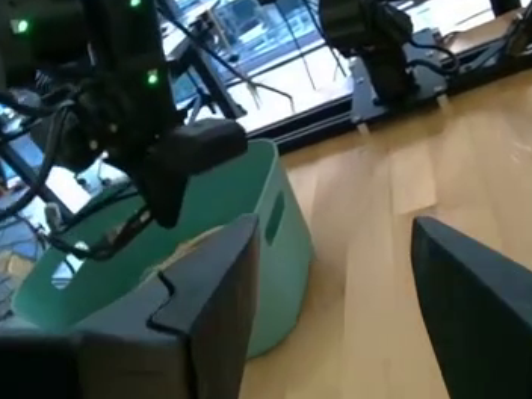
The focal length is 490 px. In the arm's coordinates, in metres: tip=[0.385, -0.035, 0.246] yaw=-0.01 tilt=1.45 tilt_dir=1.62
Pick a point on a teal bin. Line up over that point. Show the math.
Teal bin: pixel (245, 186)
Going straight down, the gripper lands: below the picture
Error right in the picture ≈ -0.146 m
Error up in the picture ≈ 0.371 m
Picture right, in the arm's axes = (cos(yaw), sin(yaw)) = (cos(-0.01), sin(-0.01)) = (1.000, -0.010)
Picture up, in the arm's axes = (-sin(yaw), cos(yaw)) = (0.010, 1.000)
Move = error right × picture right + error up × picture up = -0.146 × (1.000, -0.010) + 0.371 × (0.010, 1.000) = (-0.142, 0.372) m
Target = tip + move = (0.385, -0.035) + (-0.142, 0.372) = (0.243, 0.337) m
Distance to move = √((-0.142)² + 0.372²) = 0.398 m
Lined up to begin with (within 0.02 m)? 0.398 ≥ 0.02, so no
